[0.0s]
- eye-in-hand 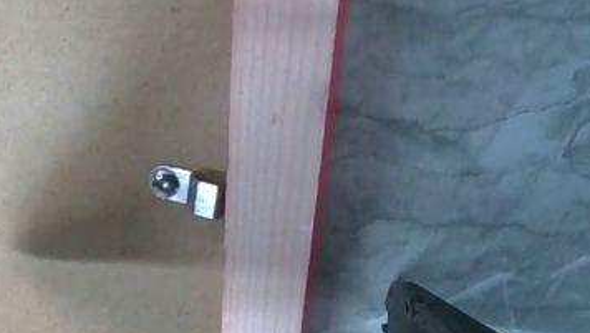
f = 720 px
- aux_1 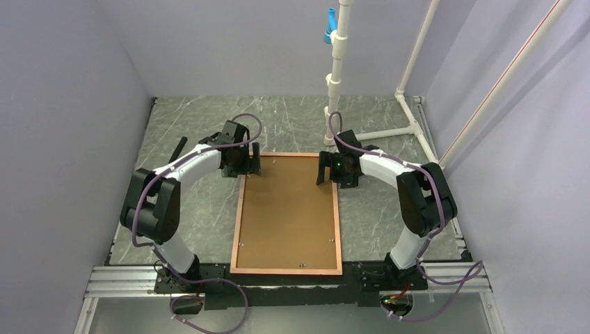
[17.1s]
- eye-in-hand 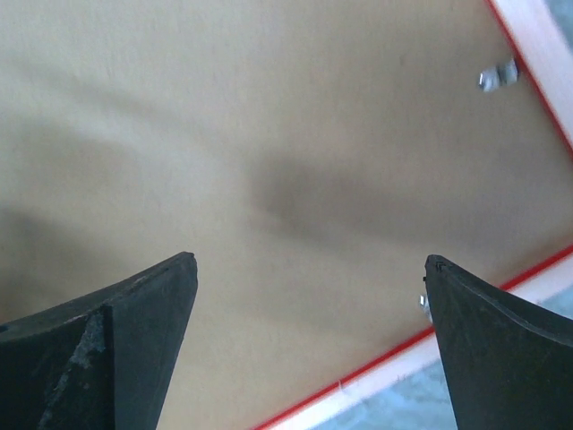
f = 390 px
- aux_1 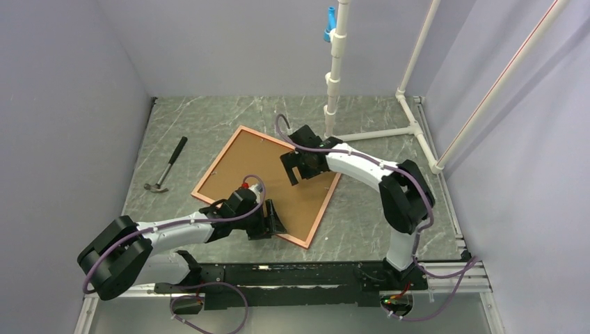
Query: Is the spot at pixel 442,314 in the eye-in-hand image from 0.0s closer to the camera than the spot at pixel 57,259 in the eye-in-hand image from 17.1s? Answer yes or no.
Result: yes
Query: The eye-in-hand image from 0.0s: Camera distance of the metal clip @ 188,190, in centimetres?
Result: around 14.6 centimeters
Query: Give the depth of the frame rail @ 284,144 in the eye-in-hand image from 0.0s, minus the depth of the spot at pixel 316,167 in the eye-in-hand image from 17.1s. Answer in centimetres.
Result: -5.5 centimeters
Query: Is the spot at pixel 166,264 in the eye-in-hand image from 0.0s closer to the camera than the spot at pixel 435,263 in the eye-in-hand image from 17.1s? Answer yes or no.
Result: no
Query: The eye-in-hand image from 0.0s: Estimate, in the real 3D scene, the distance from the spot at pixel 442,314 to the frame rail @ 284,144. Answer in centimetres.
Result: around 4.1 centimeters
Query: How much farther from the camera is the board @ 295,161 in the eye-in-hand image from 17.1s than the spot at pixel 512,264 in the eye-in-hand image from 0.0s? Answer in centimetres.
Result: 4.4 centimeters
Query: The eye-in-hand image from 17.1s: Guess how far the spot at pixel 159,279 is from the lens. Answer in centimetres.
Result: around 12.0 centimeters
